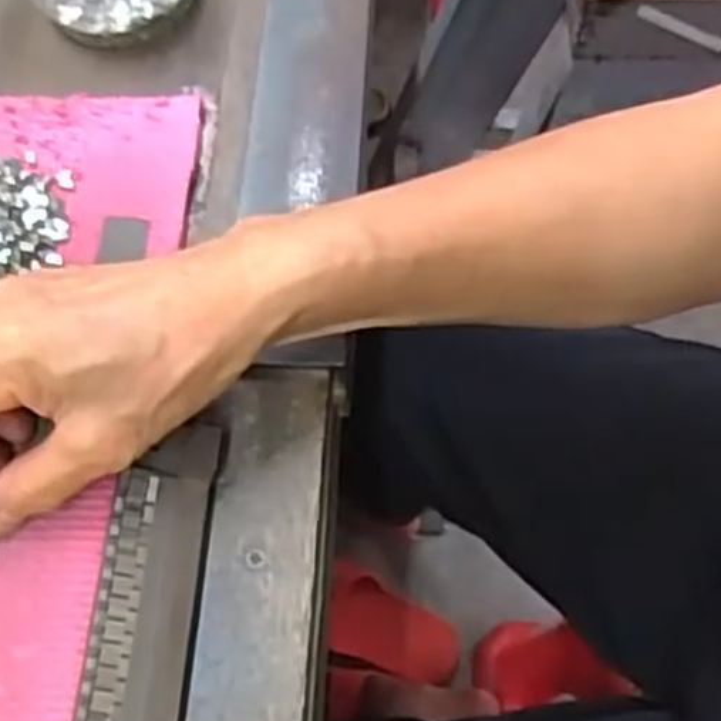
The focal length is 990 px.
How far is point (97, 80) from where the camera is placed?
45.7cm

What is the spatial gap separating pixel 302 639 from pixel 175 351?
0.356 ft

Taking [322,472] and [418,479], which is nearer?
[322,472]

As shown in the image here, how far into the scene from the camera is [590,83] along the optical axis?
1.958ft

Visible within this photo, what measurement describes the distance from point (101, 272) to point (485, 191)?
0.133m

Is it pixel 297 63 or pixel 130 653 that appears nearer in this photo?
pixel 130 653

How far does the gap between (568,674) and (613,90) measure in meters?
0.471

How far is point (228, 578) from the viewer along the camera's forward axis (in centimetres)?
34.6

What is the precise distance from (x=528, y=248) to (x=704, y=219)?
63 mm

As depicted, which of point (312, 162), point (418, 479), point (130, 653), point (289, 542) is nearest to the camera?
point (130, 653)

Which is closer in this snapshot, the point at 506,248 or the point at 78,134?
the point at 506,248

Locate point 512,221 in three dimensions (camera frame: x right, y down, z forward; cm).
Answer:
(5.2, -4.8, 33.6)

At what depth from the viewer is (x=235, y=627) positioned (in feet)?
1.109

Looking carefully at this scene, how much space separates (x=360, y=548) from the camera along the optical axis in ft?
3.345

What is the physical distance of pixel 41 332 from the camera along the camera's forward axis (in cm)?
29.9

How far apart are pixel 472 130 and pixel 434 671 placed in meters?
0.584

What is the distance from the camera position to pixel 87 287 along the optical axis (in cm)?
31.0

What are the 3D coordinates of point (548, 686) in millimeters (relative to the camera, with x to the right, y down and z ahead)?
(153, 266, 827)

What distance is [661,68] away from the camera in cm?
58.8

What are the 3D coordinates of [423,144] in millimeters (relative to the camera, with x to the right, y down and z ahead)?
(71, -247, 1118)

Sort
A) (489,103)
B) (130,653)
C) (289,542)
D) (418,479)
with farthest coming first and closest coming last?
(489,103)
(418,479)
(289,542)
(130,653)

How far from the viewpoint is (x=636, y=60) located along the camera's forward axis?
1.902ft

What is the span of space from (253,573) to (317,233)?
0.120 meters
